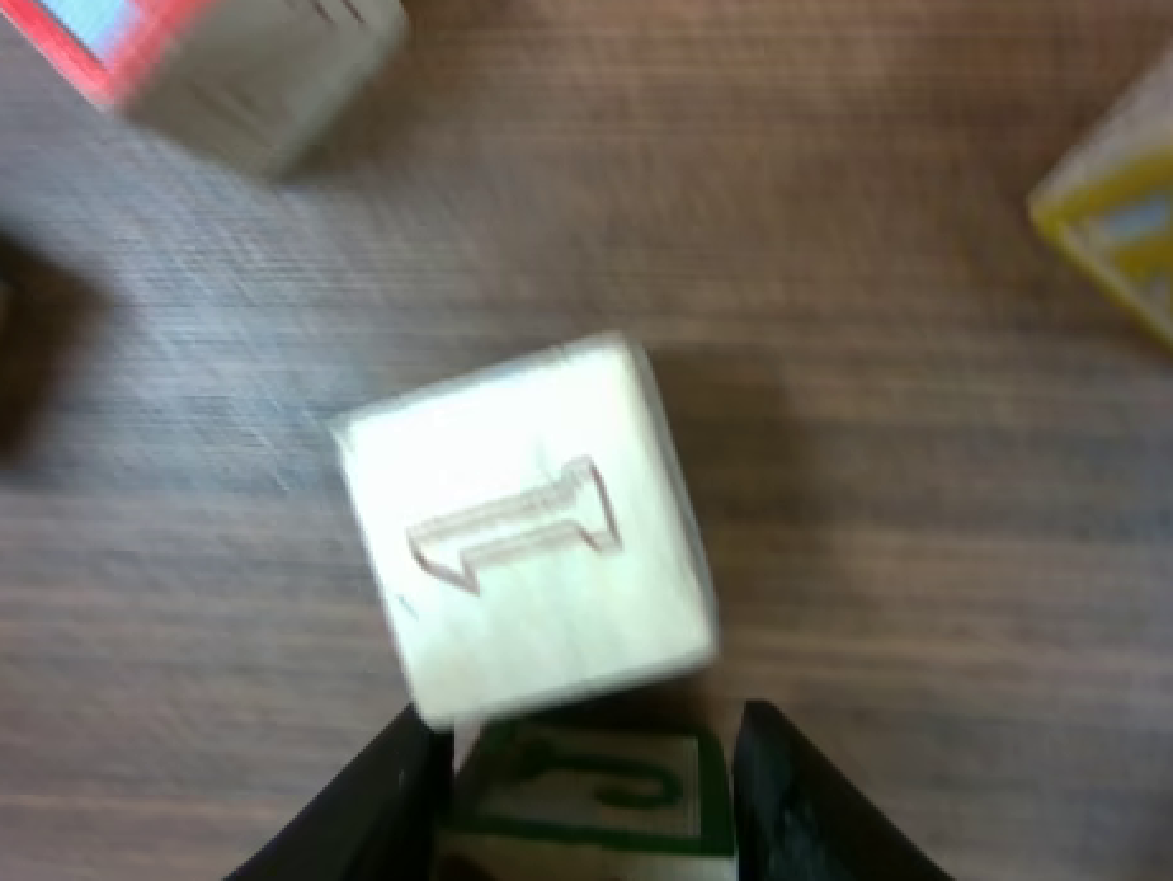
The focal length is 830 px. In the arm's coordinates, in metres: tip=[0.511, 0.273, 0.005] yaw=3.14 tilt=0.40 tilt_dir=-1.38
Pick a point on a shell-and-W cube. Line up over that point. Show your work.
Shell-and-W cube: pixel (592, 808)
Going straight down, the gripper lands at: (592, 739)
Error right in the image ~ 0.001 m
Error up in the image ~ -0.003 m
Image right, in the arm's axes = (cos(yaw), sin(yaw)) = (cos(3.14), sin(3.14)) = (-1.000, 0.002)
Image up, in the arm's axes = (-sin(yaw), cos(yaw)) = (-0.002, -1.000)
Move = error right * image right + error up * image up = 0.001 * (-1.000, 0.002) + (-0.003) * (-0.002, -1.000) = (-0.001, 0.003) m
Target = tip + move = (0.511, 0.273) + (-0.001, 0.003) = (0.510, 0.276) m
Distance to move = sqrt((-0.001)**2 + 0.003**2) = 0.003 m
Lined up to begin with (within 0.02 m)? 0.003 < 0.02, so yes
